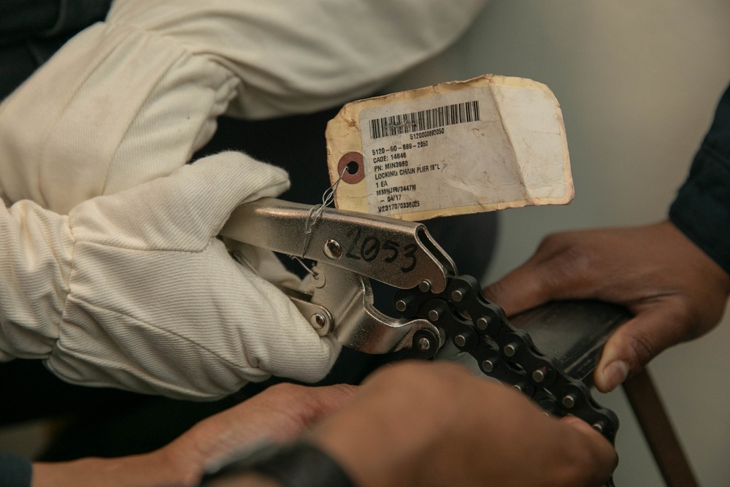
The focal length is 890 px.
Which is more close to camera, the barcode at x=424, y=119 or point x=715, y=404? the barcode at x=424, y=119
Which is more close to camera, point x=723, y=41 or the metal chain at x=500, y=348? the metal chain at x=500, y=348
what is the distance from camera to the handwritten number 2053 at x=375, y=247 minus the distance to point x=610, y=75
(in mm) about -93 millimeters
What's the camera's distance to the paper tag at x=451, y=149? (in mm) about 443 millimeters
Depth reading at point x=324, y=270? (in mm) about 467 millimeters
